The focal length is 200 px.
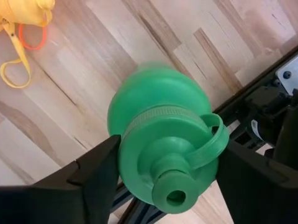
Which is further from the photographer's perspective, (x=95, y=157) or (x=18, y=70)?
(x=18, y=70)

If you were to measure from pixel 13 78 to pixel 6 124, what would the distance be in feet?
0.215

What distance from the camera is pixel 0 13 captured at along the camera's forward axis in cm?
18.9

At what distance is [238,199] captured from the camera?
3.06 inches

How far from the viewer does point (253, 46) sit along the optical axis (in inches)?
9.80

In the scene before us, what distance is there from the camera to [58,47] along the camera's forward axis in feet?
0.804

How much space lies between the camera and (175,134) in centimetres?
9.0

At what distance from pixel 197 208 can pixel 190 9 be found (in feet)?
0.932

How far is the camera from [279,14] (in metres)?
0.239

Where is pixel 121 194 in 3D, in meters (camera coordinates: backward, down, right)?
(-0.291, 0.119, -0.039)

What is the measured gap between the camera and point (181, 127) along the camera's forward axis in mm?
88

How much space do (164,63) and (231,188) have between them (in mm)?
194

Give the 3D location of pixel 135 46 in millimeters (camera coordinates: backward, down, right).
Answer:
(-246, -80, -17)

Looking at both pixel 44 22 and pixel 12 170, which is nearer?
pixel 44 22

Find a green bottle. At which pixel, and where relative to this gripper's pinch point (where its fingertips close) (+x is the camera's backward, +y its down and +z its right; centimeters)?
(161, 143), offset (2.0, -0.5, -0.6)

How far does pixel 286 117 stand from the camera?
5.88 inches

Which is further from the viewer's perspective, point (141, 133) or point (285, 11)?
point (285, 11)
